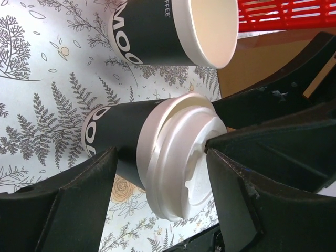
Are my finger tips less than 5 cm off from the takeout coffee at (x=157, y=152)?
[1] Yes
[2] No
1
